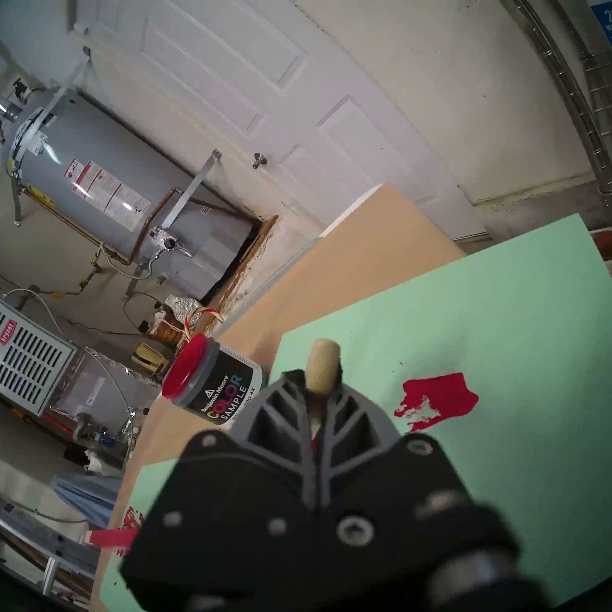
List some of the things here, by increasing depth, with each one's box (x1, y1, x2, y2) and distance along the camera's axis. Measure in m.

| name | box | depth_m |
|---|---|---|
| paint sample jar | [162, 334, 264, 428] | 0.258 |
| white door | [78, 0, 484, 238] | 1.011 |
| gray water heater | [3, 90, 252, 299] | 1.374 |

